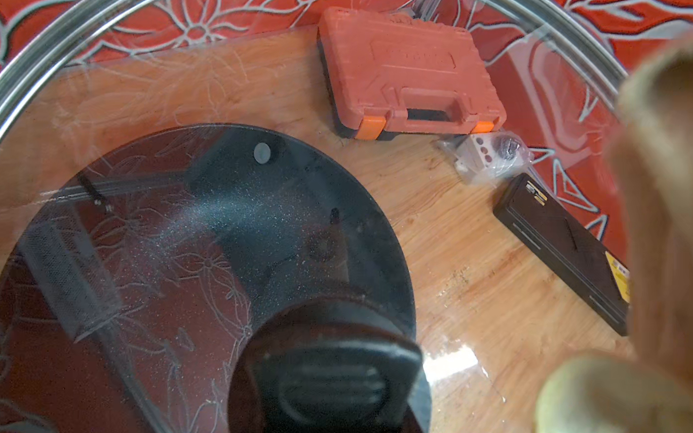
The distance from the camera to the orange case at (405, 76) comes out to 18.8 in.
The scene depth at point (174, 41) is 17.6 in.
The vector from point (364, 16) to the orange case at (405, 76) has a length of 4.6 in.
